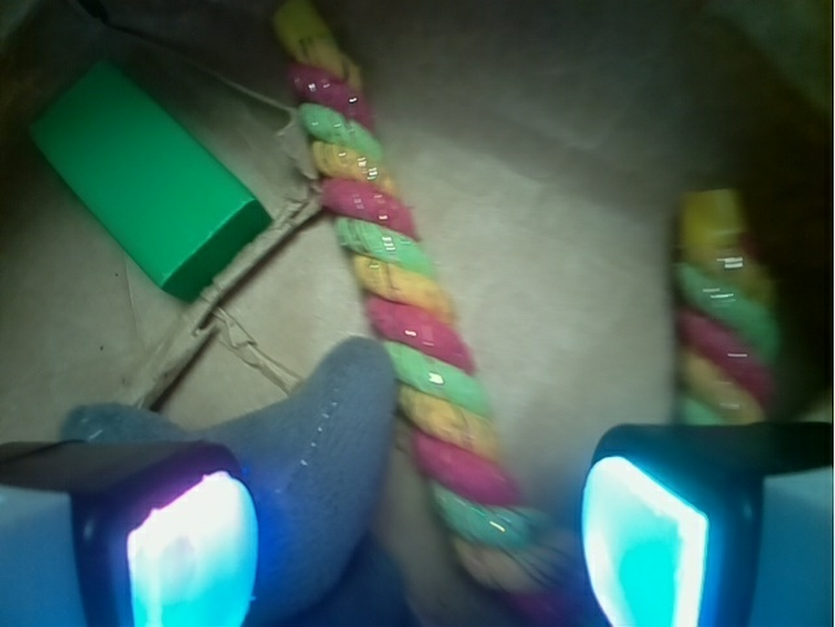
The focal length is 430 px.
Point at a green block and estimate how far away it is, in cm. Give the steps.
Location: (178, 212)
Endpoints: (101, 223), (189, 135)
Size in the image = √((189 − 101)² + (223 − 135)²) = 124 px
Actual size ≈ 2.9 cm
Distance = focal length × actual size / size in the image = 430 × 2.9 / 124 = 10.1 cm
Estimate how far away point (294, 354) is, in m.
0.104
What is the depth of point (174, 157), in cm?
9.8
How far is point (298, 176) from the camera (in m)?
0.109
